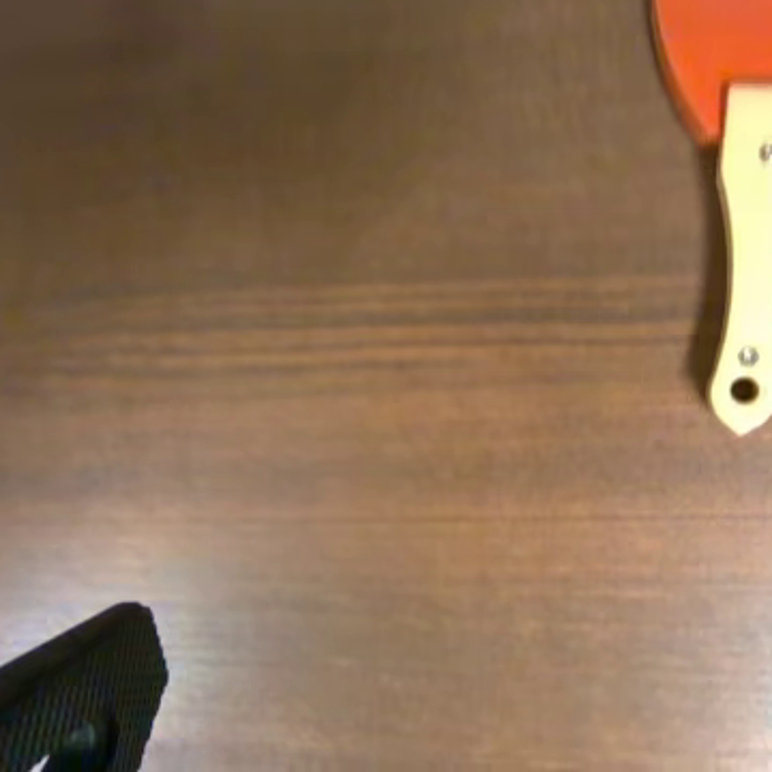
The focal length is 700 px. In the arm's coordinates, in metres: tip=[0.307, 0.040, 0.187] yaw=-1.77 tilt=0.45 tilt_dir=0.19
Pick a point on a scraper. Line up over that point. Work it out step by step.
Scraper: at (762, 239)
Going straight down, the gripper lands at: (575, 459)
Error right in the picture: about 0.070 m
Error up in the picture: about 0.087 m
Picture right, in the arm's axes = (cos(yaw), sin(yaw)) = (cos(-1.77), sin(-1.77)) = (-0.198, -0.980)
Picture up, in the arm's axes = (-sin(yaw), cos(yaw)) = (0.980, -0.198)
Move = error right * picture right + error up * picture up = 0.070 * (-0.198, -0.980) + 0.087 * (0.980, -0.198) = (0.071, -0.086) m
New position = tip + move = (0.307, 0.040) + (0.071, -0.086) = (0.378, -0.046) m
Length of the move = sqrt(0.071^2 + (-0.086)^2) = 0.112 m
Already lined up (within 0.02 m)? 0.112 >= 0.02, so no
